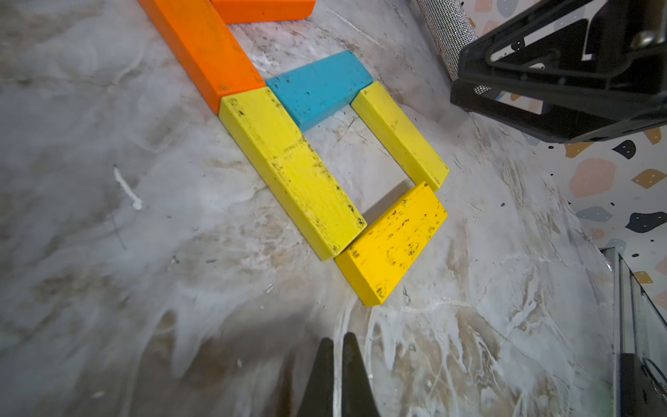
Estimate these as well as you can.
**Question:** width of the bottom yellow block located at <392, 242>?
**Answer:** 3.1 cm

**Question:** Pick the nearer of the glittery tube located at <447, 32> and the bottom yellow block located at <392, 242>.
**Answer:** The bottom yellow block

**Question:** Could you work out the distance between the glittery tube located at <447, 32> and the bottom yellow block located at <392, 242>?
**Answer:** 29.4 cm

